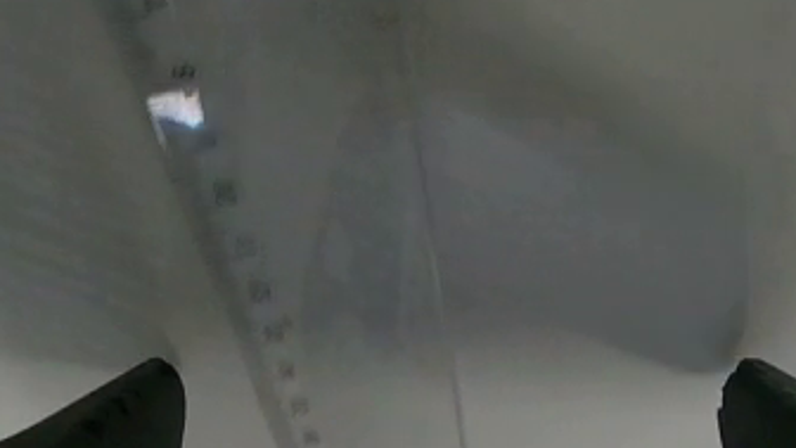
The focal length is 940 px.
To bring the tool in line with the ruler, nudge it left.
